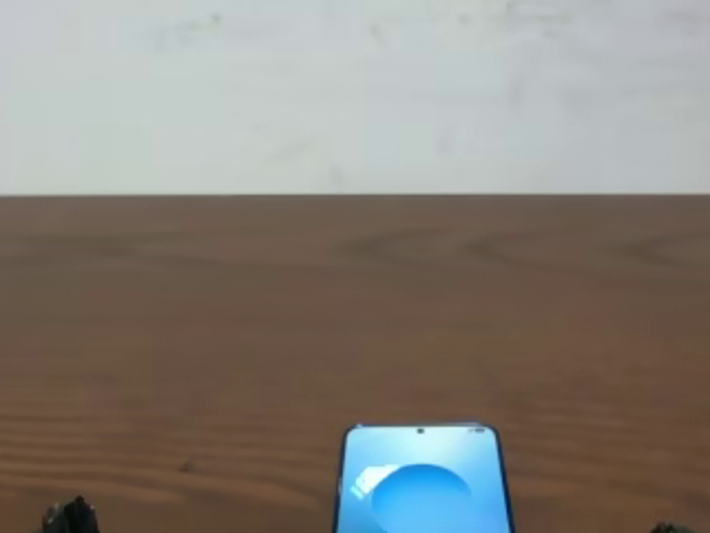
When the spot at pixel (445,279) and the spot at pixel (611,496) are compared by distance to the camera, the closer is the spot at pixel (611,496).
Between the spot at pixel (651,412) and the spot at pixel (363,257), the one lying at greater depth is the spot at pixel (363,257).
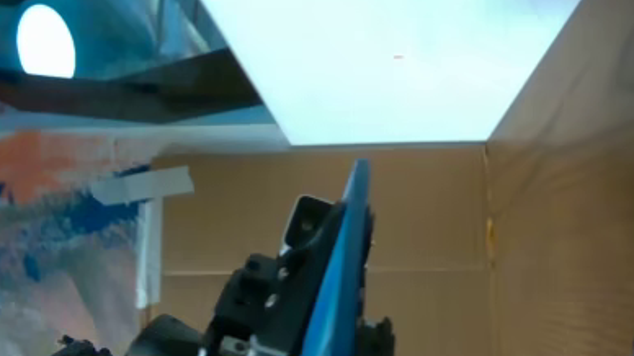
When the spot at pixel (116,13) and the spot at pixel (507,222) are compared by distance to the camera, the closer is the spot at pixel (116,13).
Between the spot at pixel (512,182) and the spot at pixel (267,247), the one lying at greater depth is the spot at pixel (267,247).
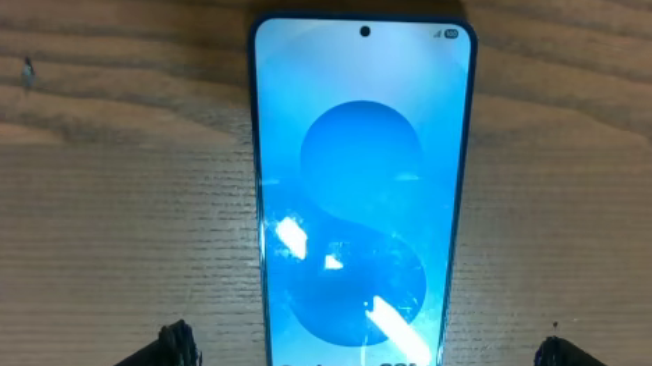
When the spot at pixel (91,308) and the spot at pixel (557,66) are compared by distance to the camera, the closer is the spot at pixel (557,66).
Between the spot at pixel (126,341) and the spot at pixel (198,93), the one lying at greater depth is the spot at pixel (126,341).
